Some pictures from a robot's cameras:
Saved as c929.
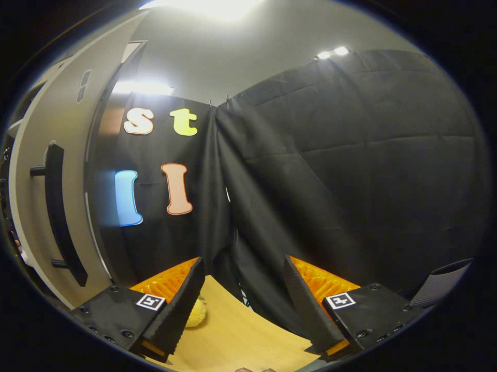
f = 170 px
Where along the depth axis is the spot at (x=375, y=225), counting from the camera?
roughly 43.8 centimetres
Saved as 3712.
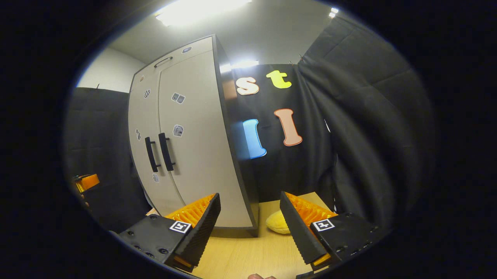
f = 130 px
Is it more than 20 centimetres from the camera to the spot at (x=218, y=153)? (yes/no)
yes
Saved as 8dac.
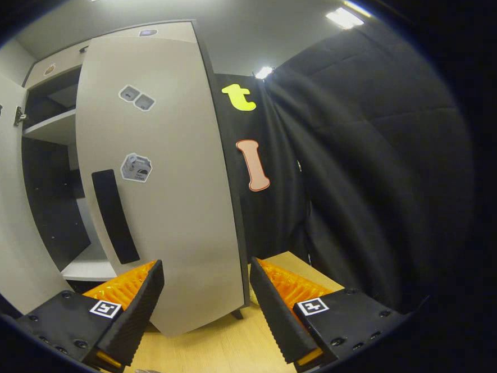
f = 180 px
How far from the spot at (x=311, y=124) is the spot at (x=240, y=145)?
roughly 43.0 centimetres
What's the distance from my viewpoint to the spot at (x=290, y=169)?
roughly 107.5 centimetres
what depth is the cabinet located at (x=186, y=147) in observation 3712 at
roughly 36.5 centimetres
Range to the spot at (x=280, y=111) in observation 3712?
roughly 87.4 centimetres
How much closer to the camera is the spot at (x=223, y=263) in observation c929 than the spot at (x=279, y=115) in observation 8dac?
16.8 centimetres
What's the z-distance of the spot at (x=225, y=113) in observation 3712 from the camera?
roughly 34.9 centimetres
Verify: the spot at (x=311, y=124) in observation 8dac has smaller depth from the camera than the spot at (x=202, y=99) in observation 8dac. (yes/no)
no
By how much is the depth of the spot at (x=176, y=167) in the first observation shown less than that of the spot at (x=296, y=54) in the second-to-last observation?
13.4 centimetres
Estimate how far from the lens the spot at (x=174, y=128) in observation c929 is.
roughly 89.2 centimetres
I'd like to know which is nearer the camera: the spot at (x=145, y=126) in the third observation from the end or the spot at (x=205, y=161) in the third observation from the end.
the spot at (x=145, y=126) in the third observation from the end
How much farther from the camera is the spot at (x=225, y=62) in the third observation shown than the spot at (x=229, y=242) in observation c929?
16.5 centimetres
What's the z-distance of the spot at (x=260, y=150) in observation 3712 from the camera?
roughly 79.9 centimetres
